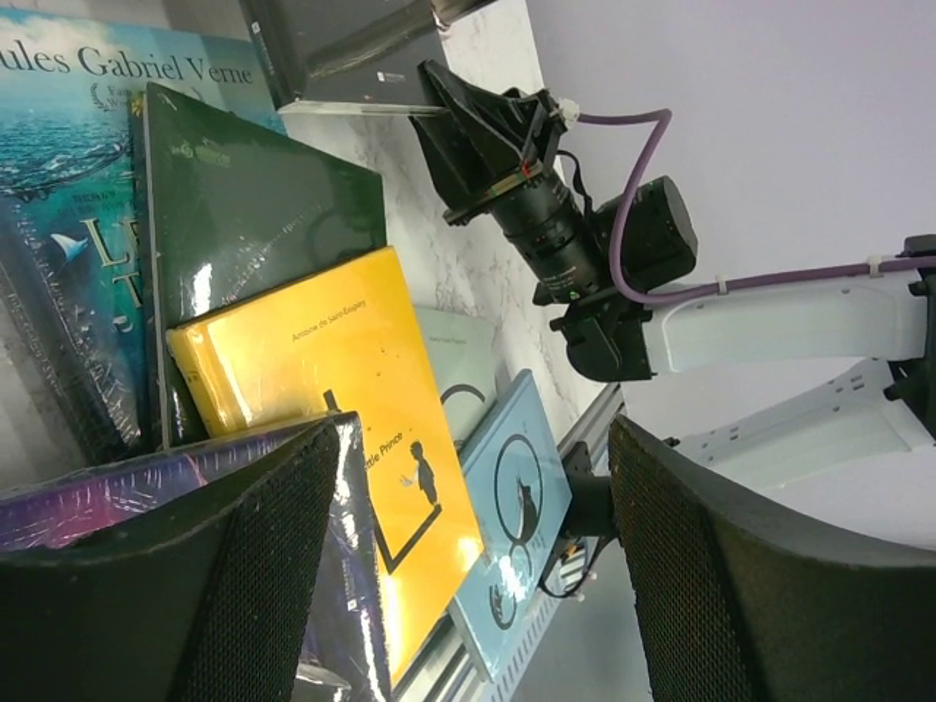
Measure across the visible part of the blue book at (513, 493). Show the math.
True size ≈ 23.9 cm
Opposite edges: (501, 664), (523, 371)
Size in the image = √((523 - 501)² + (664 - 371)²) = 294 px
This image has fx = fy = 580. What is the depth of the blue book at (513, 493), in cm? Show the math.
Distance from the camera = focal length × true size / size in the image = 580 × 23.9 / 294 = 47.1 cm
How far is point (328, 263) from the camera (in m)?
0.307
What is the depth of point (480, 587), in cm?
41.2
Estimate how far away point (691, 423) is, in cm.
86.0
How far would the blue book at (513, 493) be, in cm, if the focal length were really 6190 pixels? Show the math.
Distance from the camera = focal length × true size / size in the image = 6190 × 23.9 / 294 = 503.2 cm
